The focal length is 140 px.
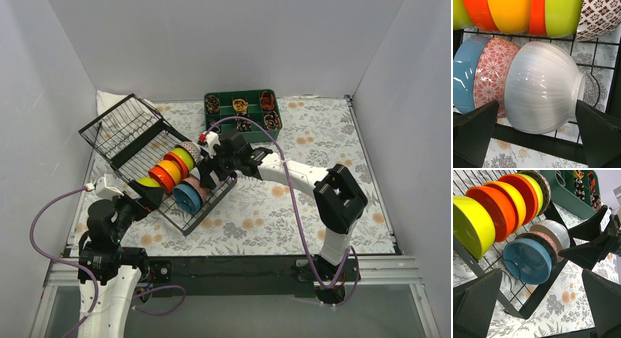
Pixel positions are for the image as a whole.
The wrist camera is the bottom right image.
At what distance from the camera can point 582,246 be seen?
0.904 ft

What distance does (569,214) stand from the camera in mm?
578

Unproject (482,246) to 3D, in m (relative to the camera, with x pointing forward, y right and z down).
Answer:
(0.217, -0.085, -0.012)

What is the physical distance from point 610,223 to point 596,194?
42.9 cm

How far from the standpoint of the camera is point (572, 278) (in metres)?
0.508

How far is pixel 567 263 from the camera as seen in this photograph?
508 millimetres

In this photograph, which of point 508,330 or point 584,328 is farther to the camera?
point 584,328

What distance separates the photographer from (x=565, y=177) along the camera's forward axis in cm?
52.8

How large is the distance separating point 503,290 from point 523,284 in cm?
5.0

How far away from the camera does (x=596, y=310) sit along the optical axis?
10.8cm

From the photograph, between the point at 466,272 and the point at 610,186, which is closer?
the point at 466,272

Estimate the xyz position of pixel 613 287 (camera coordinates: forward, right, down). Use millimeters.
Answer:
(88, 51, 23)

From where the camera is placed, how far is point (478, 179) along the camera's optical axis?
346 millimetres

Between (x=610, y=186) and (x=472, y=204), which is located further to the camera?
(x=610, y=186)

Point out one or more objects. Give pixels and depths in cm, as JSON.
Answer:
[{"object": "lime-yellow bowl", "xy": [465, 223], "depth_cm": 24.0}]

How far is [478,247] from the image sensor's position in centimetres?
23.6

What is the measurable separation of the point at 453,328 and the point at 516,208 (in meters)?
0.226

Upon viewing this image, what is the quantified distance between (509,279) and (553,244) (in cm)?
13.2
